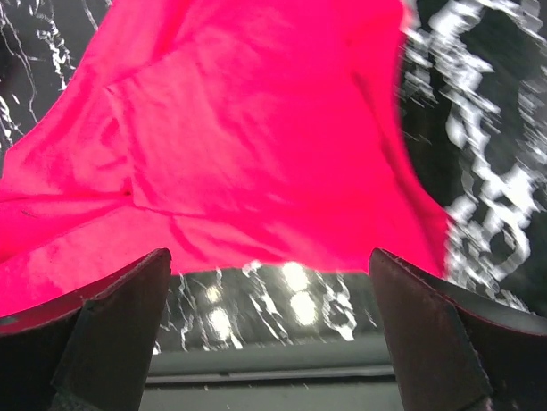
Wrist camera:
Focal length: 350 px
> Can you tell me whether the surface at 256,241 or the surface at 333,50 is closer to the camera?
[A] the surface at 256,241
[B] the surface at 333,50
[B] the surface at 333,50
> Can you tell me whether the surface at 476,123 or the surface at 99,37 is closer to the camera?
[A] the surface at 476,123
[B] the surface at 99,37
[A] the surface at 476,123
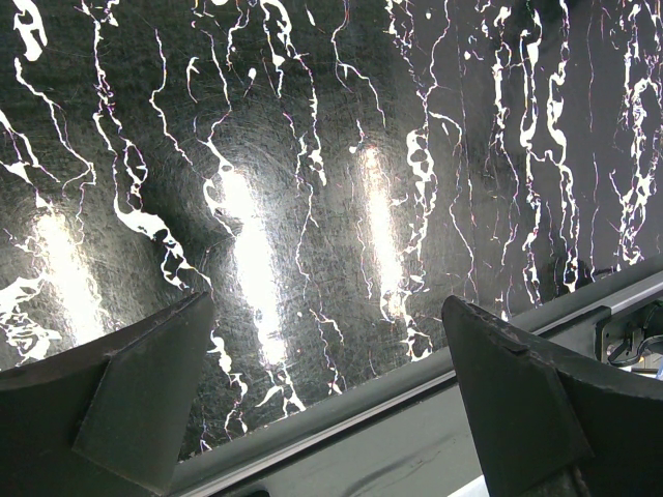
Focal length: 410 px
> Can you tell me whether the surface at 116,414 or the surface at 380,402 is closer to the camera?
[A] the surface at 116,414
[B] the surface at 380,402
[A] the surface at 116,414
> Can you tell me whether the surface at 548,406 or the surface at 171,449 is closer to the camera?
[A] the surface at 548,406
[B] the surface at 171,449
[A] the surface at 548,406
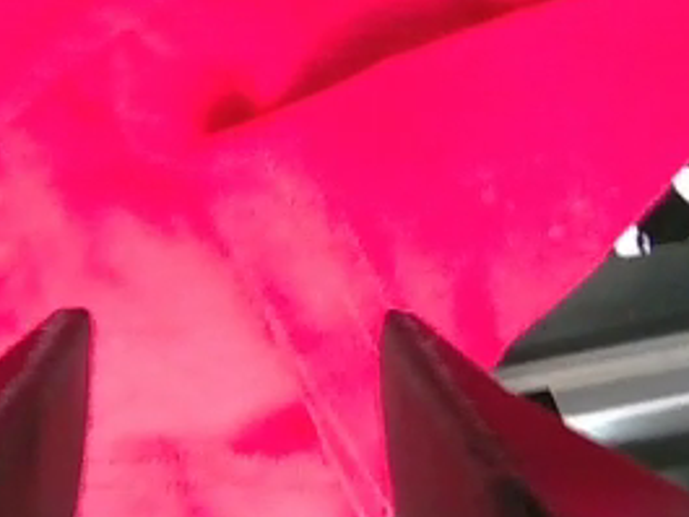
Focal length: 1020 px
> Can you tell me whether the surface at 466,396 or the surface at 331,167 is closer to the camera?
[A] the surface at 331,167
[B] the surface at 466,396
[B] the surface at 466,396
